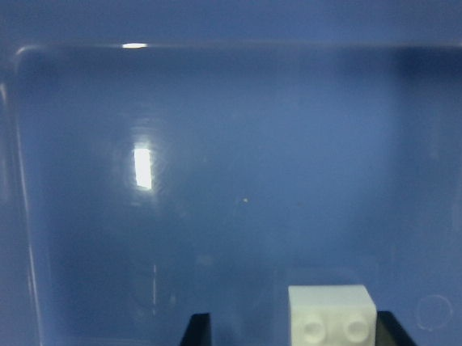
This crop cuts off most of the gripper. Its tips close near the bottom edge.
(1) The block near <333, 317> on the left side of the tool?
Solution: nope
